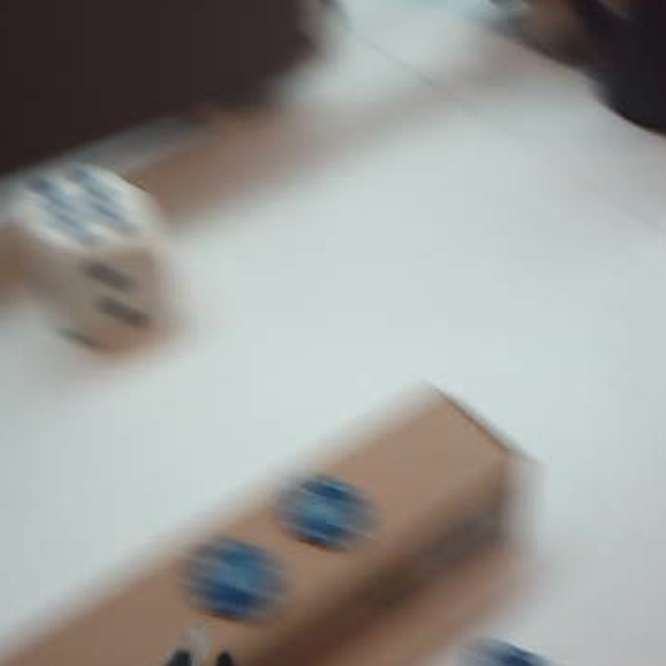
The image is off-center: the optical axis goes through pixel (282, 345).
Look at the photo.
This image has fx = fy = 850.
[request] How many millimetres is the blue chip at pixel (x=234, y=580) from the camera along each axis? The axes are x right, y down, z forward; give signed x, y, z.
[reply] (-22, 110, 403)
